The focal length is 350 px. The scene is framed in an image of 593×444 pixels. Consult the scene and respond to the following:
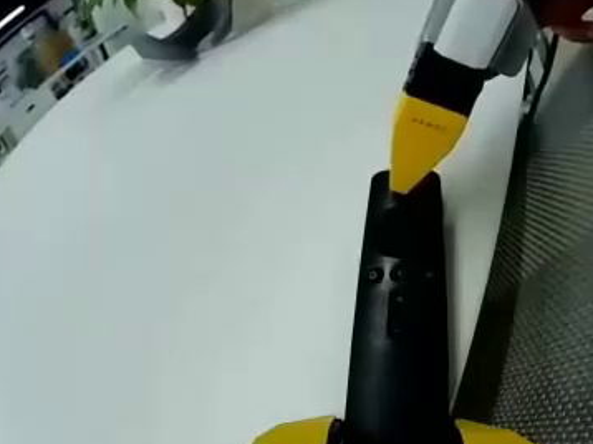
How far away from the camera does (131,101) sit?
458 mm

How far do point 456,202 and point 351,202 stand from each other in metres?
0.06

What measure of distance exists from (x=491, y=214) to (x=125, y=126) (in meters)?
0.41

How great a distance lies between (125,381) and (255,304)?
0.299 feet

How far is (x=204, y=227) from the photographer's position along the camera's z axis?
216 mm

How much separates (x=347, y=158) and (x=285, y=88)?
0.13 meters

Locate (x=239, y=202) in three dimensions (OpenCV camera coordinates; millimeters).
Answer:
(-37, -12, 220)

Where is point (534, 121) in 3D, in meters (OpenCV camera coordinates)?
(0.150, -0.070, 0.184)

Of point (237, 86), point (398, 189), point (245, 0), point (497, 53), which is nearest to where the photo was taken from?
point (497, 53)

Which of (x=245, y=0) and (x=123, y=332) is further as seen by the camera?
(x=245, y=0)

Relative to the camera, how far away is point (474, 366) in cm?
12.0

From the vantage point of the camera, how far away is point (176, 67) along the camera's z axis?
1.624 ft

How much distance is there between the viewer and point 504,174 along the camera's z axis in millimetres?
170

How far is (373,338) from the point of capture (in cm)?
11.4

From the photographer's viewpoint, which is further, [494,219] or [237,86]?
[237,86]

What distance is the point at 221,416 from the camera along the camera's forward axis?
0.14m

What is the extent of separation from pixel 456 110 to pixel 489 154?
9.1cm

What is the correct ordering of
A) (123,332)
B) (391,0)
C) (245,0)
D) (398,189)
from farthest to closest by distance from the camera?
(245,0)
(391,0)
(123,332)
(398,189)

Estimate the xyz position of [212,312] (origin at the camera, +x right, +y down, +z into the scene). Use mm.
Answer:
(-45, 44, 173)

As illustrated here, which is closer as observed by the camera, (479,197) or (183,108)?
(479,197)

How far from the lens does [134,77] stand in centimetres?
56.5

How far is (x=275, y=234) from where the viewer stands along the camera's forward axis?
193mm

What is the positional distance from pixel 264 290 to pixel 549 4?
187mm
